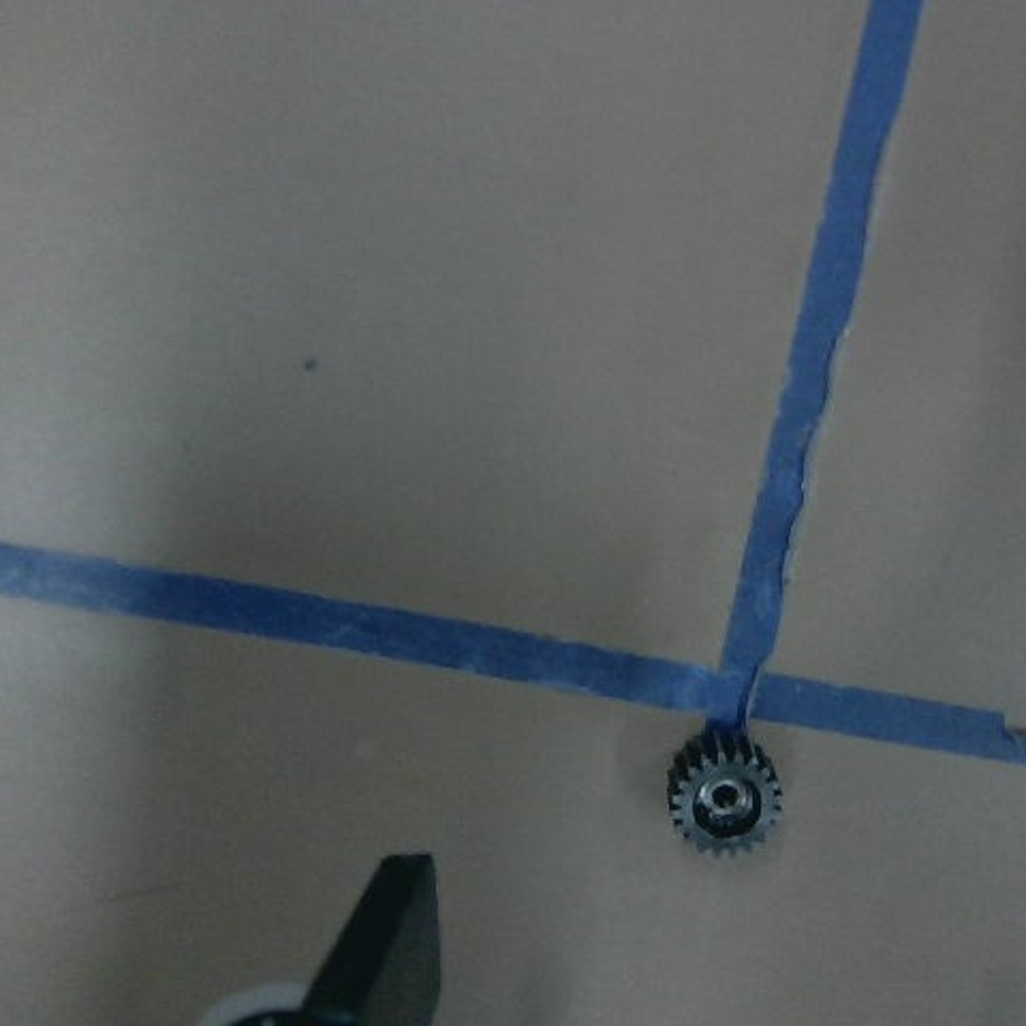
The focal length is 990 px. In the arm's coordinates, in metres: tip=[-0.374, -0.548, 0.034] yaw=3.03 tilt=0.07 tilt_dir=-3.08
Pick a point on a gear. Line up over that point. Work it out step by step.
Gear: pixel (721, 779)
Where the gripper would land: (708, 800)
Offset right in the image ≈ 0.003 m
Offset up in the image ≈ 0.004 m
Image right, in the arm's axes = (cos(yaw), sin(yaw)) = (cos(3.03), sin(3.03)) = (-0.994, 0.111)
Image up, in the arm's axes = (-sin(yaw), cos(yaw)) = (-0.111, -0.994)
Move = offset right · image right + offset up · image up = 0.003 · (-0.994, 0.111) + 0.004 · (-0.111, -0.994) = (-0.003, -0.004) m
Goal = tip + move = (-0.374, -0.548) + (-0.003, -0.004) = (-0.377, -0.552) m
Distance to move = √((-0.003)² + (-0.004)²) = 0.005 m
Lined up before the move (within 0.02 m)? 0.005 < 0.02, so yes
